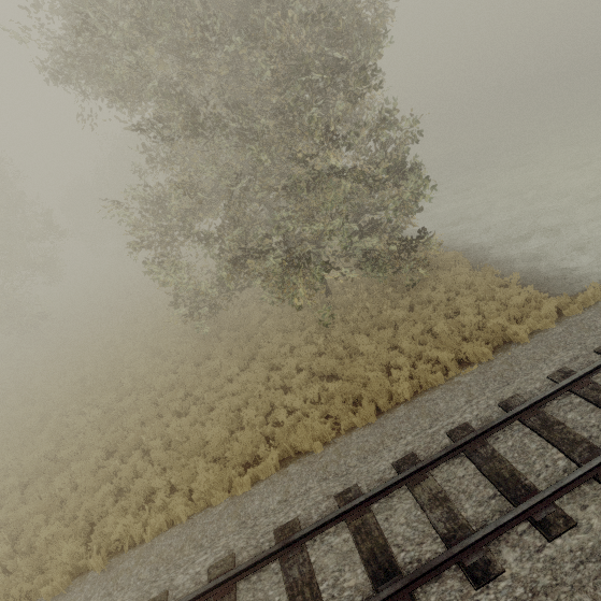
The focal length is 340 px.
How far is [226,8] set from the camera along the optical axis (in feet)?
32.6

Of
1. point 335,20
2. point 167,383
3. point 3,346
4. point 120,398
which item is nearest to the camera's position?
point 335,20

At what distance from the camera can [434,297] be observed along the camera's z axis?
13066 mm

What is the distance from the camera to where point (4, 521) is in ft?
34.3

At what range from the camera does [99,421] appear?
1379 centimetres

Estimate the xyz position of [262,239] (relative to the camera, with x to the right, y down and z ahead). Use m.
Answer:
(-1.30, -2.14, 12.00)

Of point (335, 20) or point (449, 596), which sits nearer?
point (449, 596)

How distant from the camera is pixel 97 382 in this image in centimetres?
1683

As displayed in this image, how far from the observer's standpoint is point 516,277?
12254mm

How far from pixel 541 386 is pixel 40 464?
16247mm

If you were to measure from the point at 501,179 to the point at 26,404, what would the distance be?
1307 inches

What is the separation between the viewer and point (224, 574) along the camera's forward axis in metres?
6.55

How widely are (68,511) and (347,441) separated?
8.61 metres

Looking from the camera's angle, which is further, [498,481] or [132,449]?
[132,449]

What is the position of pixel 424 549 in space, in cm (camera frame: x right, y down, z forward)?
(212, 425, 591)

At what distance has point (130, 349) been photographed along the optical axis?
18.8 m

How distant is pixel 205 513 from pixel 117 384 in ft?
34.3

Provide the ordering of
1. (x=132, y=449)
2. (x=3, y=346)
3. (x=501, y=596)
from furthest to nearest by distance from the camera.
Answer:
(x=3, y=346), (x=132, y=449), (x=501, y=596)

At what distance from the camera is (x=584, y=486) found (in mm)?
5832

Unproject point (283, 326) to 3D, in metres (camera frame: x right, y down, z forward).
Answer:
(-0.78, 1.20, 16.08)

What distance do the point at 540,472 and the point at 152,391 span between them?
13602mm
